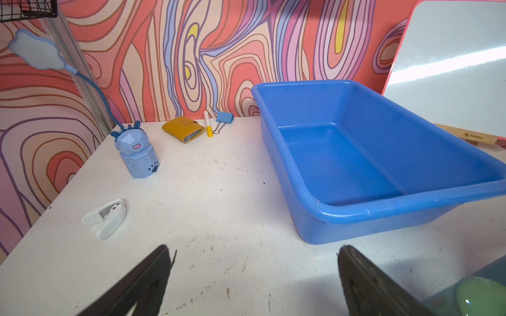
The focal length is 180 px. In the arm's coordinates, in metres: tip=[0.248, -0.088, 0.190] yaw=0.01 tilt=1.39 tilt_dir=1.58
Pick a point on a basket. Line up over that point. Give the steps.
Basket: pixel (383, 211)
Spot straight below the gripper: below the picture
Offset right in the picture ≈ 0.140 m
Offset up in the picture ≈ 0.072 m
Picture right, in the arm's axes = (cos(yaw), sin(yaw)) = (cos(0.01), sin(0.01)) = (1.000, 0.010)
Picture up, in the arm's axes = (-sin(yaw), cos(yaw)) = (-0.010, 1.000)
Move = offset right × picture right + offset up × picture up = 0.140 × (1.000, 0.010) + 0.072 × (-0.010, 1.000) = (0.139, 0.073) m
Target = tip + move = (0.248, -0.088) + (0.139, 0.073) = (0.387, -0.015) m
Length of the move = √(0.139² + 0.073²) = 0.157 m
Lined up to begin with (within 0.02 m)? 0.157 ≥ 0.02, so no
